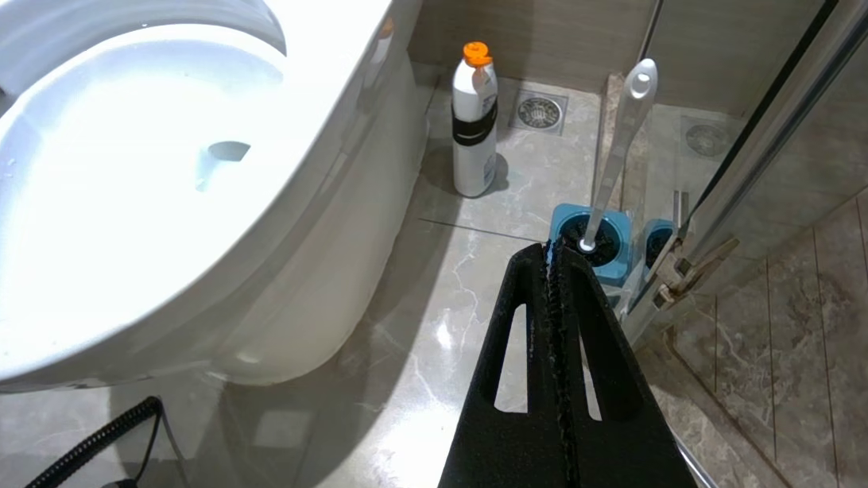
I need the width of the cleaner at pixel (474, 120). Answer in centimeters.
Roughly 6.2 cm.
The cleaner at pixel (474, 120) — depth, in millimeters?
Roughly 699 mm.
